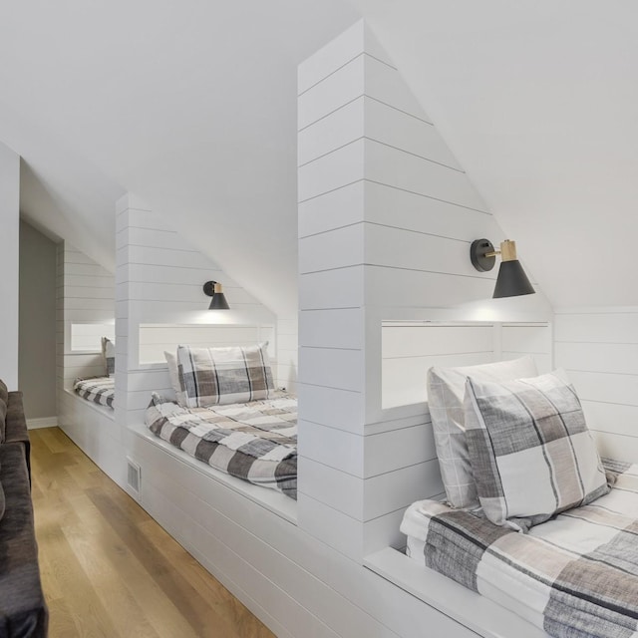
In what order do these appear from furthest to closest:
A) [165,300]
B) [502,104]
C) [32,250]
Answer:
[32,250] > [165,300] > [502,104]

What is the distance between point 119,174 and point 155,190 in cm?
25

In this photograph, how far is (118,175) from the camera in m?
3.03

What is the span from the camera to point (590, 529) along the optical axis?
1.31 m

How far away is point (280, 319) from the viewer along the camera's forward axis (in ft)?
12.5

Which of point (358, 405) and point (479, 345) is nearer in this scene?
point (358, 405)

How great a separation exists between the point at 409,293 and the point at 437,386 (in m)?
0.30

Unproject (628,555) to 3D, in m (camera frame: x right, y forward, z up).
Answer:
(0.72, 1.17, -0.55)

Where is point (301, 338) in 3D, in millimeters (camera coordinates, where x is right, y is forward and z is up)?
(-56, 1627, -63)

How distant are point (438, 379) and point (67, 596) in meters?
1.73

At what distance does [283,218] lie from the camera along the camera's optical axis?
2.49 metres

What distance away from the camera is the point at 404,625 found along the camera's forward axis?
125cm

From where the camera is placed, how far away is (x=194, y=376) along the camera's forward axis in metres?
3.13

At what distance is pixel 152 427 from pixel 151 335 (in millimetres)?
762

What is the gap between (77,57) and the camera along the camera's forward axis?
2.14m

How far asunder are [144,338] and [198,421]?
0.99 m

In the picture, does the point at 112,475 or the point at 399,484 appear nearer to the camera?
the point at 399,484

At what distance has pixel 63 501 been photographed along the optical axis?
3.10m

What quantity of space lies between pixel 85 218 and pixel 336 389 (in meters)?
3.38

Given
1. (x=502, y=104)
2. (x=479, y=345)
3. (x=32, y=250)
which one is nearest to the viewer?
(x=502, y=104)

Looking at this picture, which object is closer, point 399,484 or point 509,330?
point 399,484

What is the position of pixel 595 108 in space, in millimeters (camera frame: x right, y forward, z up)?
(713, 1298, 543)

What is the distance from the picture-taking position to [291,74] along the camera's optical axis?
1.75 metres
